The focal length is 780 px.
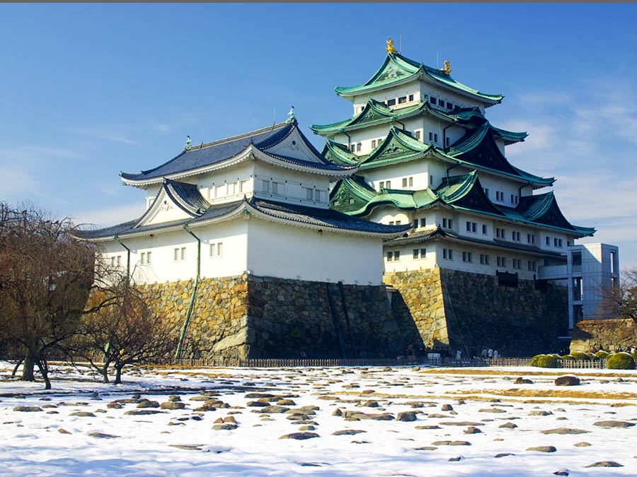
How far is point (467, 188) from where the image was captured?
54.8m

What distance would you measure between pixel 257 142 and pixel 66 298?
24485mm

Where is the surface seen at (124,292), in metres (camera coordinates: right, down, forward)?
(-6.49, 1.82, 25.97)

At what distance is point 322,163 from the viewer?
47249mm

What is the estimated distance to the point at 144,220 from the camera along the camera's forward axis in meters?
47.4

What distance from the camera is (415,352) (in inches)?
1859

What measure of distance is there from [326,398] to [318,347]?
21.9 meters

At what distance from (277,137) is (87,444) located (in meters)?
34.6

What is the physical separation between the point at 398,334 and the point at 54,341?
2809 centimetres

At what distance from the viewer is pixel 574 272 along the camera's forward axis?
60704 mm

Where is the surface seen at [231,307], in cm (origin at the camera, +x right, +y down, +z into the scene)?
(-453, 359, 4059)

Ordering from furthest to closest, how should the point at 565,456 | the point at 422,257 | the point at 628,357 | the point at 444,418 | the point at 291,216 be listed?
the point at 422,257 → the point at 291,216 → the point at 628,357 → the point at 444,418 → the point at 565,456

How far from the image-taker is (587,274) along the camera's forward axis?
6007 cm

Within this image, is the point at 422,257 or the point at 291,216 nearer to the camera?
the point at 291,216

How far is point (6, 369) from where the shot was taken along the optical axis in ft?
100.0

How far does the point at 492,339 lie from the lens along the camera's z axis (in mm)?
53716

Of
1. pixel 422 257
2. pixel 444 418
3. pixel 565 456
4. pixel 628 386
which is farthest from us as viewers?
pixel 422 257

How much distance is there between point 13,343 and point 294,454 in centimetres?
1380

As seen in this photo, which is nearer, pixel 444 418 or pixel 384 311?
pixel 444 418

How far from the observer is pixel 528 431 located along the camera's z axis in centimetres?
1382

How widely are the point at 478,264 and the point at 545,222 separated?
32.4 feet

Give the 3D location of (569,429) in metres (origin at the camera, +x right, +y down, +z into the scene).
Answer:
(4.44, 3.38, 13.72)

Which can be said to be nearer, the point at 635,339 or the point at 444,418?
the point at 444,418
